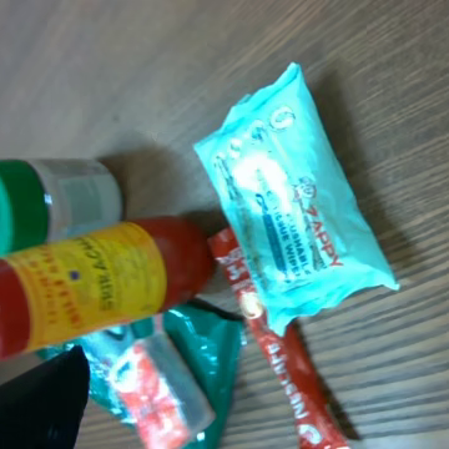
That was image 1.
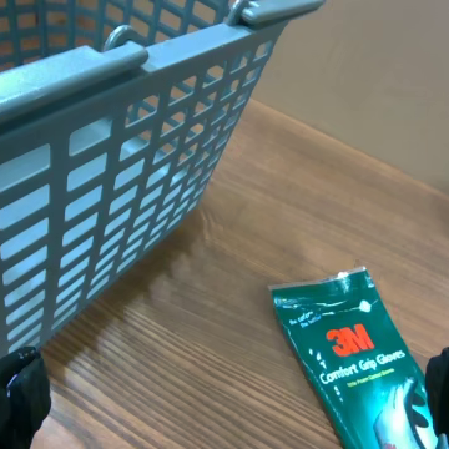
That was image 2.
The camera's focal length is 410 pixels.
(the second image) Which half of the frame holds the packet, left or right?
right
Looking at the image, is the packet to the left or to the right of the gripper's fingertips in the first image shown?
right
